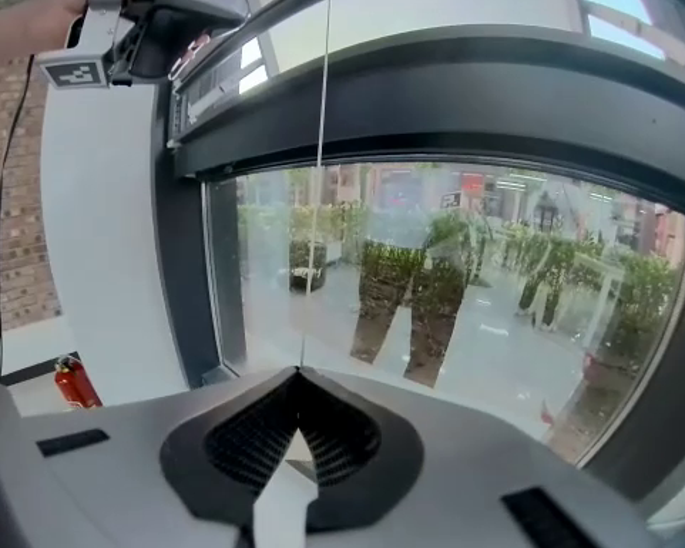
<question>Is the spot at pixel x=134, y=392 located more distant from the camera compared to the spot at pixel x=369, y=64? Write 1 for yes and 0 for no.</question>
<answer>1</answer>
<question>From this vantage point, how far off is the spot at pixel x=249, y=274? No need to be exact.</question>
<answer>0.50 metres.</answer>
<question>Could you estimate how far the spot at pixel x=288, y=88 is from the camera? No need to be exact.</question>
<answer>0.19 metres.</answer>
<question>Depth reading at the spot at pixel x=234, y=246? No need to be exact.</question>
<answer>0.50 metres.</answer>
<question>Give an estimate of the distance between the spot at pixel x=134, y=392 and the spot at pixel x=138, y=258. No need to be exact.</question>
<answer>0.41 metres.</answer>
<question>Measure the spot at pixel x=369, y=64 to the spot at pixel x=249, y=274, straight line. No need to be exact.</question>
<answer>0.48 metres.</answer>
